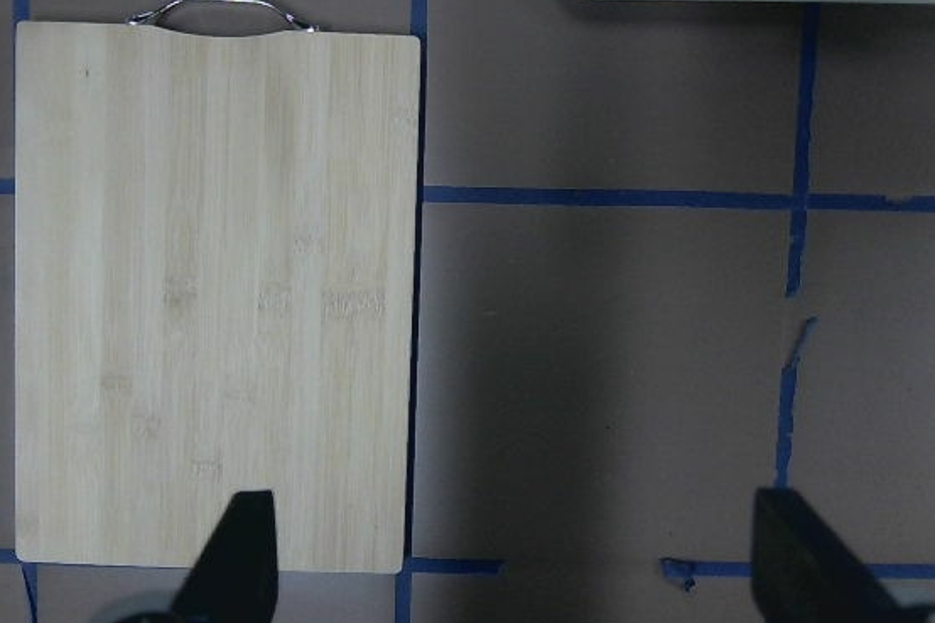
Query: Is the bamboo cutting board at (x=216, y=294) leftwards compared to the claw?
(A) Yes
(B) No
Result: A
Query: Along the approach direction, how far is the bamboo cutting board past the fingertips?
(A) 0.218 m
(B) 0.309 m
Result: B
